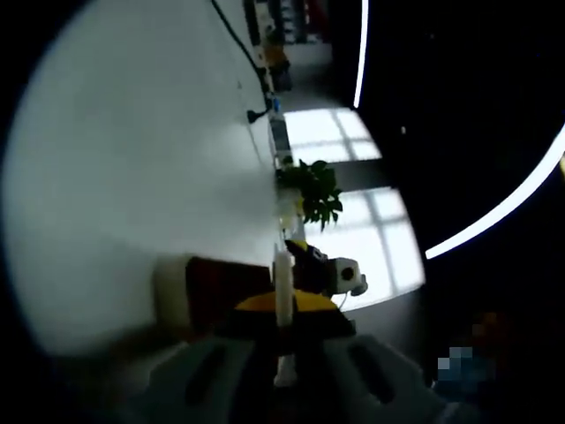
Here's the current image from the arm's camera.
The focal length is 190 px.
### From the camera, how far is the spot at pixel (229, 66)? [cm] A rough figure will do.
Approx. 31 cm.

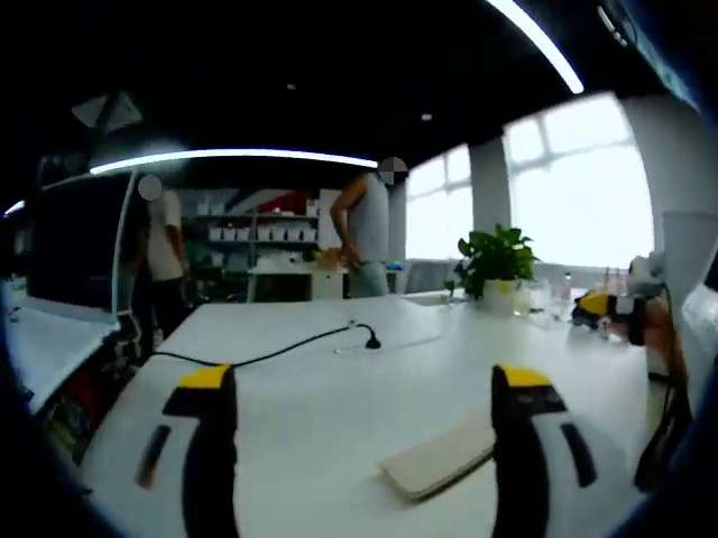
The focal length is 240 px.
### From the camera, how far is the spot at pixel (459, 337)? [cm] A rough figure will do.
Approx. 59 cm.

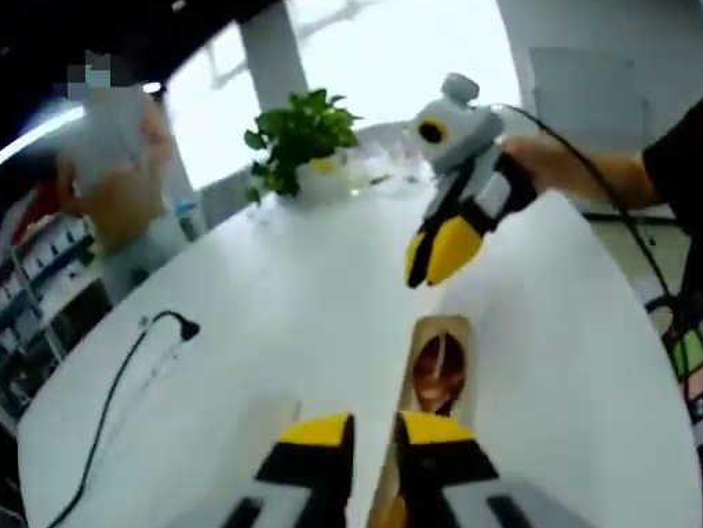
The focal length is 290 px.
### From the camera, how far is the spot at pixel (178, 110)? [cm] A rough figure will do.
Approx. 307 cm.

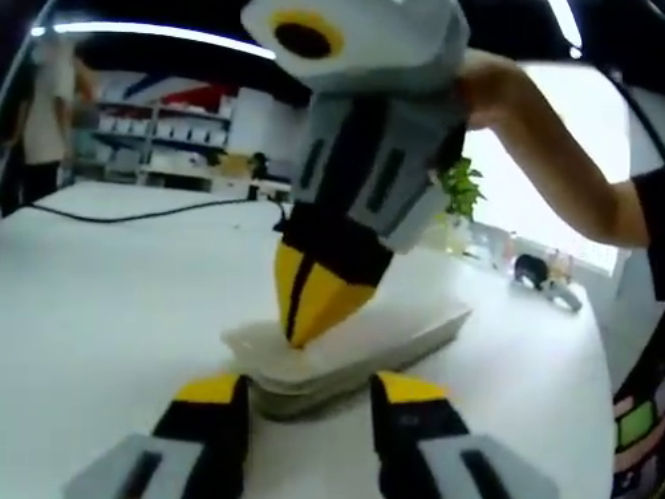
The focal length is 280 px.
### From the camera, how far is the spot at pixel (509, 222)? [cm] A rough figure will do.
Approx. 219 cm.

